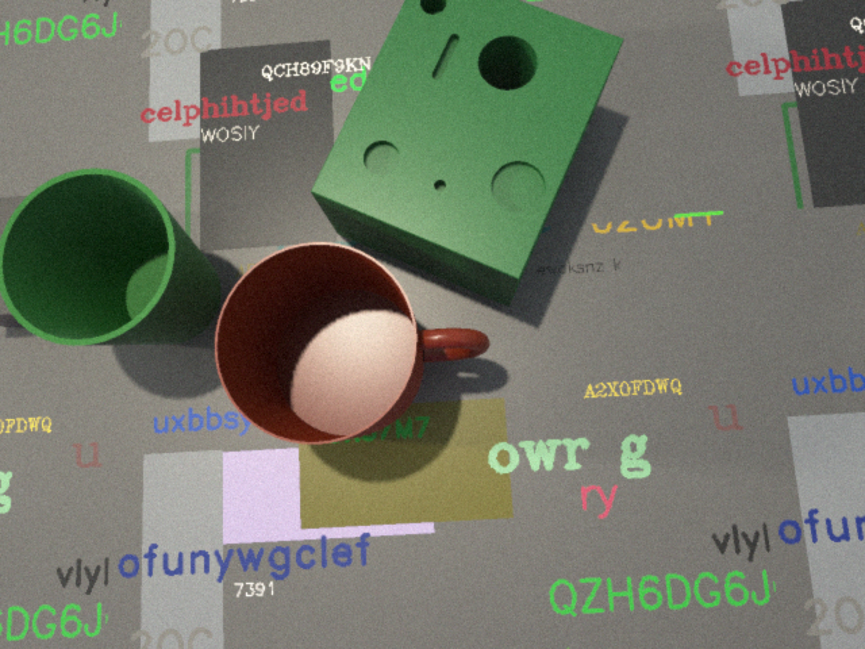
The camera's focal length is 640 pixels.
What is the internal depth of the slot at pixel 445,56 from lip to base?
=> roughly 0.5 cm
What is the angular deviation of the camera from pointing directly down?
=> roughly 10 degrees
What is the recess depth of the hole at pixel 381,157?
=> roughly 0.5 cm
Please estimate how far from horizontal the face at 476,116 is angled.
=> roughly 0 degrees
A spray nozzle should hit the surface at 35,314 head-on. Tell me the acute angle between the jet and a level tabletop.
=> roughly 8 degrees
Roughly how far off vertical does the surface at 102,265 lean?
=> roughly 8 degrees
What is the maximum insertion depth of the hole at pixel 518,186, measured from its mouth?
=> roughly 0.4 cm
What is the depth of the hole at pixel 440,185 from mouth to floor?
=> roughly 0.6 cm
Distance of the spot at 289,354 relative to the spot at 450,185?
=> roughly 14.1 cm
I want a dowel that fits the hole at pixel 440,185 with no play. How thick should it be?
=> roughly 0.6 cm
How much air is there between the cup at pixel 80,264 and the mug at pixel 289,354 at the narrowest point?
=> roughly 3.0 cm
